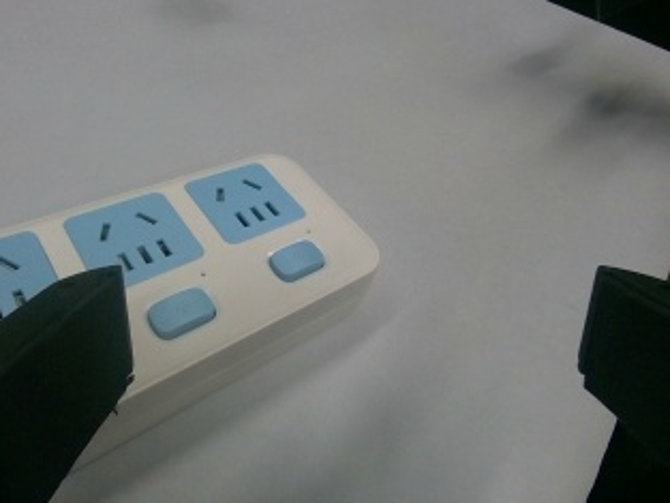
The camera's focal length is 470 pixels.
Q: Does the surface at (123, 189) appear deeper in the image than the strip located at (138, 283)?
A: yep
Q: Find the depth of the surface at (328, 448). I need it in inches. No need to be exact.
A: 6 inches
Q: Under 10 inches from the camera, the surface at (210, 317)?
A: yep
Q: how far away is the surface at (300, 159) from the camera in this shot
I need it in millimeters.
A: 244 millimeters
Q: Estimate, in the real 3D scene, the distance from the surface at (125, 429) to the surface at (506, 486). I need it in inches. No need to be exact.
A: 5 inches
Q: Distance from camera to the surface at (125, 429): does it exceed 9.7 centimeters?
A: yep
